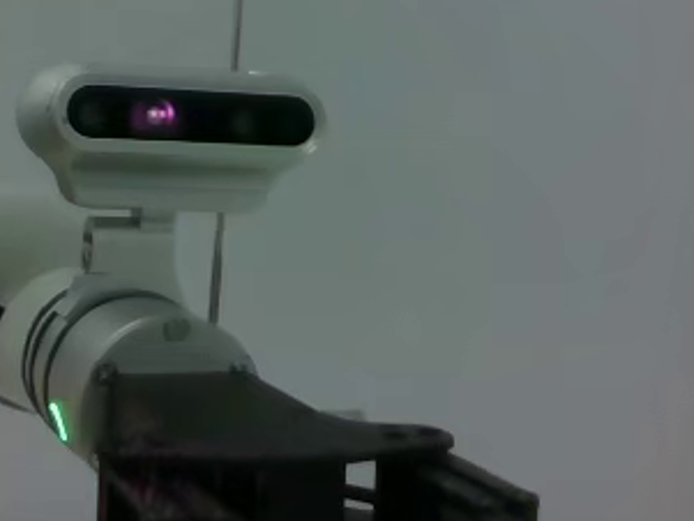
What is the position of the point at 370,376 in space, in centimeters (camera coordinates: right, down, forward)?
(1.3, 6.8, 82.0)

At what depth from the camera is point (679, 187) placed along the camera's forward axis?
83.6 centimetres

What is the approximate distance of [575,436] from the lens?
2.787ft

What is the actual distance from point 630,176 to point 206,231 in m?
0.248

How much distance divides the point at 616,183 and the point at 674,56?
0.079 m

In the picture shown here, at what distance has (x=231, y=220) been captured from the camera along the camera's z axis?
78.9cm

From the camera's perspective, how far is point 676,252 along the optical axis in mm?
842

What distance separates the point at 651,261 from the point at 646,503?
146 millimetres

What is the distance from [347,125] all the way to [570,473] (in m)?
0.248

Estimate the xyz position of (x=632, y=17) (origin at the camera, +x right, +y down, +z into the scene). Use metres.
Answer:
(0.162, -0.139, 0.813)

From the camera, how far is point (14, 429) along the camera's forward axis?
79.2cm

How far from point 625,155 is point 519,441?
0.178 m

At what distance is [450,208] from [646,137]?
12.1 centimetres

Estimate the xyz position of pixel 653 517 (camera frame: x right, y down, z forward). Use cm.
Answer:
(18.1, 15.2, 86.8)

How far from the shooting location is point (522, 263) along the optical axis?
826 mm

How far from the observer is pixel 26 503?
80.1 centimetres

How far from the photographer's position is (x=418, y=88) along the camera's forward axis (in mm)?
796

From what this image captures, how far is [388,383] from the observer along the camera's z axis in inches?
32.38
